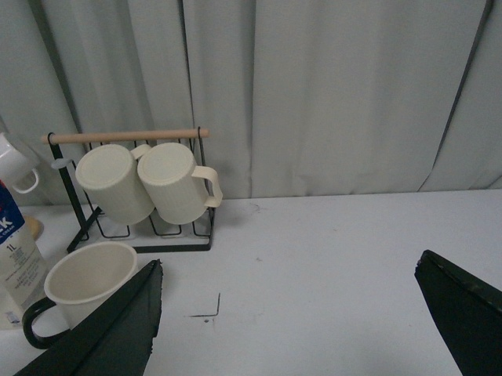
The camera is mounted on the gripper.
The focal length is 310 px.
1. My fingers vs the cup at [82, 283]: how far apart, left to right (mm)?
left 213 mm
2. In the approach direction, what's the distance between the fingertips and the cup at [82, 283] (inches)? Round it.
8 in
